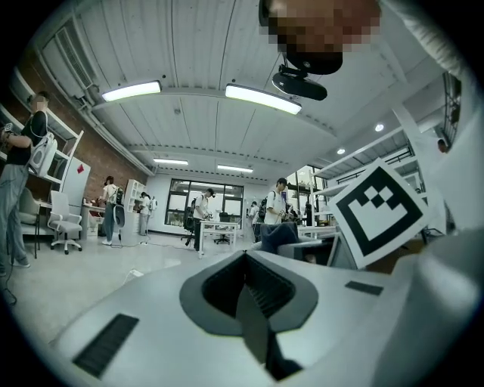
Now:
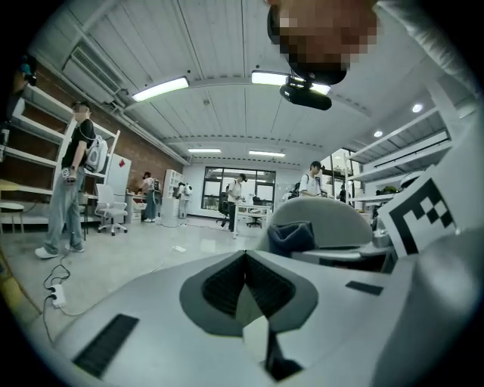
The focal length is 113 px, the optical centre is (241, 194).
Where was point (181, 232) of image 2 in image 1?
[142, 251]
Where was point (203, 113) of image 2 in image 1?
[173, 122]
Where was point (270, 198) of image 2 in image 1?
[238, 213]
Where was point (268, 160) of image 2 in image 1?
[236, 175]
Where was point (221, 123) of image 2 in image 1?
[190, 134]
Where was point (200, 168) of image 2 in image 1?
[166, 180]
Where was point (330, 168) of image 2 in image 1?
[295, 183]
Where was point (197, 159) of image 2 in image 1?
[163, 170]
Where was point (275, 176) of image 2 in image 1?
[243, 191]
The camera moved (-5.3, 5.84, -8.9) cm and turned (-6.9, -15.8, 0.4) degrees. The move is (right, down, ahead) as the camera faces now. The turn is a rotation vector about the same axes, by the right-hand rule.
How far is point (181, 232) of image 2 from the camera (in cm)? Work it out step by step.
Same point in image 1: (142, 251)
Lens distortion: too large to triangulate
Depth ≈ 247.6 cm
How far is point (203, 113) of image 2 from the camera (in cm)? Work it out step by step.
Same point in image 1: (173, 122)
Lens distortion: too large to triangulate
Depth ≈ 245.0 cm
